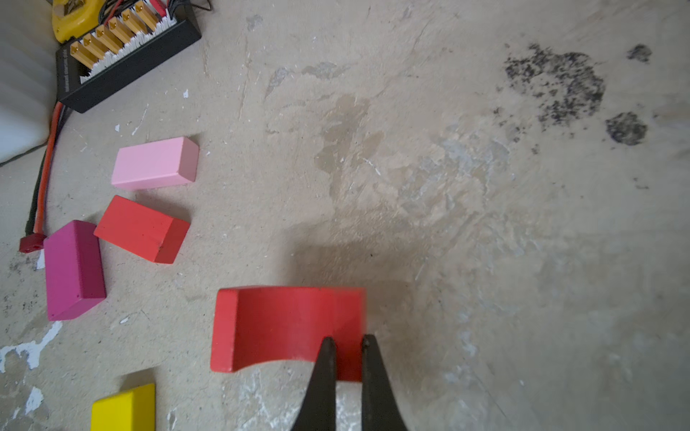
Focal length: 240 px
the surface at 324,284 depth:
14.5 cm
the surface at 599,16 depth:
15.4 cm
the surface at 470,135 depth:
15.0 cm
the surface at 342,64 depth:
18.5 cm
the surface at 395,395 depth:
12.3 cm
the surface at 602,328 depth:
11.4 cm
